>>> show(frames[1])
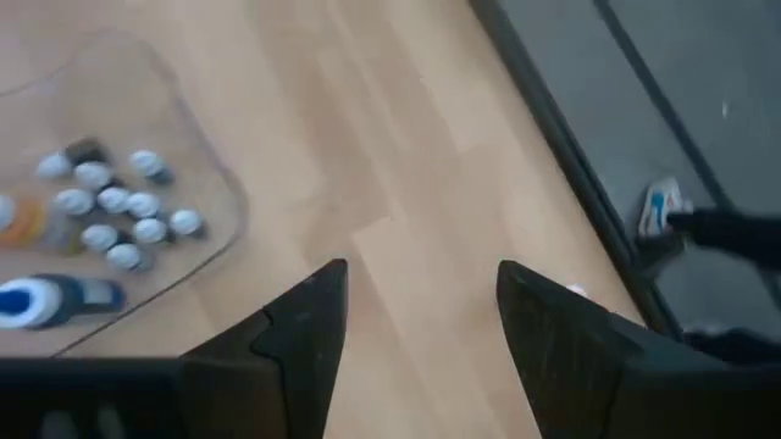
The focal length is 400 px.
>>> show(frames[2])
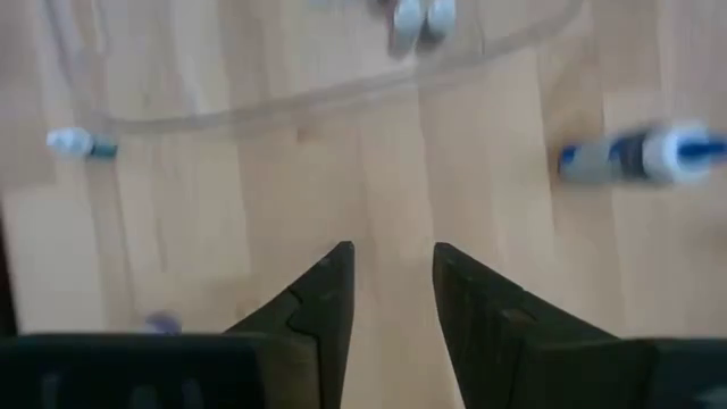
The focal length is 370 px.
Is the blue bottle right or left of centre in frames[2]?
right

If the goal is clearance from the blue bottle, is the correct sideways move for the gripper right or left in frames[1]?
right

